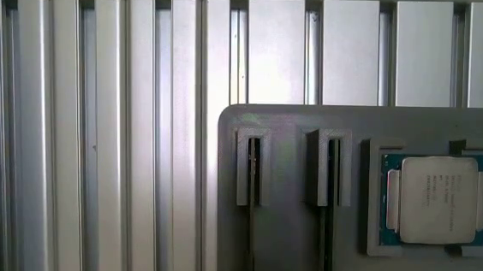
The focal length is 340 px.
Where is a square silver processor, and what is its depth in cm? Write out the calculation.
Position in the image: (438, 212)
Endpoints: (437, 244), (439, 157)
Size in pixels = sqrt((439 - 437)**2 + (244 - 157)**2) = 87 px
True size ~ 4.2 cm
Depth = focal length * true size / size in pixels = 340 * 4.2 / 87 = 16.4 cm
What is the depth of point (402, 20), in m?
0.179
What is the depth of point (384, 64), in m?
0.182
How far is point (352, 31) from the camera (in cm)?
17.9
